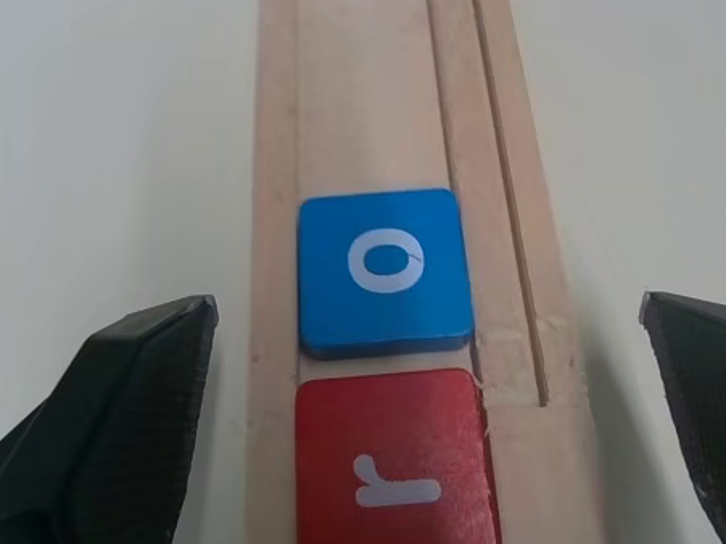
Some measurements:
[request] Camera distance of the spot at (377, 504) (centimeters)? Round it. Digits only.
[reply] 9
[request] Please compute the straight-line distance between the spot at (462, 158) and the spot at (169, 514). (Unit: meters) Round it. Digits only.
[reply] 0.08
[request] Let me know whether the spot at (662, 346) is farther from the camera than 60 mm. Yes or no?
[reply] Yes
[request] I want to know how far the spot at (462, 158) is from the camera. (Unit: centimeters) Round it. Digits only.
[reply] 13
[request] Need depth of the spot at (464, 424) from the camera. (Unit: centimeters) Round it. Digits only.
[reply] 10
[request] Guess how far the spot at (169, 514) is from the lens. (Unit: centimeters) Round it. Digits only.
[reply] 8
